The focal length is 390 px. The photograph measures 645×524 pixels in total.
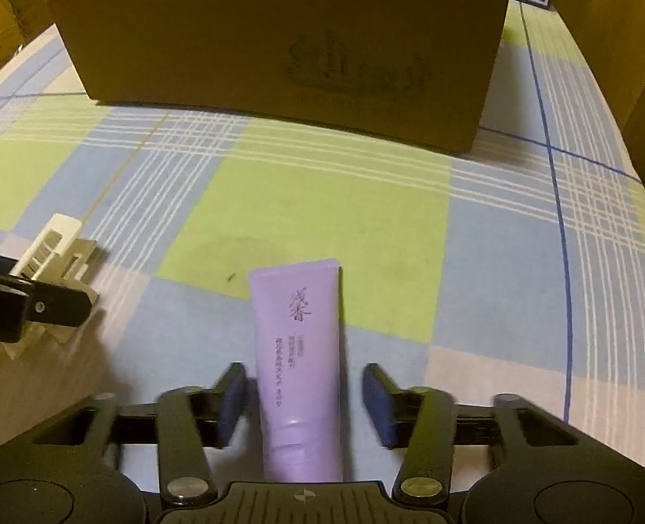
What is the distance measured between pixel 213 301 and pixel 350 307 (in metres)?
0.069

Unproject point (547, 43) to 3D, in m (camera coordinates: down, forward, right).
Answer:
(-0.256, 0.359, 0.264)

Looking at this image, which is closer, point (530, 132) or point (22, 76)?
point (530, 132)

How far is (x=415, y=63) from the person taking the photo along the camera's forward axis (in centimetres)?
20.5

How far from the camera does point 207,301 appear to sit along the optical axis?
0.197m

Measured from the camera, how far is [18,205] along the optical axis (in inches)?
9.76

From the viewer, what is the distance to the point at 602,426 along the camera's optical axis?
149 mm

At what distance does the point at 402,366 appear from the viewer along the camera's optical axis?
0.572ft

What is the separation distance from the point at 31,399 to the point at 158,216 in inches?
5.29

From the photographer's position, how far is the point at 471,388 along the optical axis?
167 mm

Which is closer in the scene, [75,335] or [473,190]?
[75,335]

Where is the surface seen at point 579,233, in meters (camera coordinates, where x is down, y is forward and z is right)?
(-0.019, 0.215, 0.163)

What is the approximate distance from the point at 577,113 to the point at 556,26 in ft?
0.757

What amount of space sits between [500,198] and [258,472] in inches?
8.10

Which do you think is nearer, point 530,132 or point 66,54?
point 530,132

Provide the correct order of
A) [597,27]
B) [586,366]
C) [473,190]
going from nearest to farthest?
[586,366] → [473,190] → [597,27]

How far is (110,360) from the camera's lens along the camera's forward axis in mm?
178

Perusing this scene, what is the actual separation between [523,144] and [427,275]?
0.145 m

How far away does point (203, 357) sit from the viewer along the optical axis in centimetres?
17.9

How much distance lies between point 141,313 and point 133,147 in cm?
14.9

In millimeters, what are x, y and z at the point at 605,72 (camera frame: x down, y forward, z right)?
(-362, 549, 538)

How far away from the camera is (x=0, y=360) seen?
0.175m

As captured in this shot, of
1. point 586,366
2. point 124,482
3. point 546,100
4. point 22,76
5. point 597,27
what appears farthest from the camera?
point 597,27
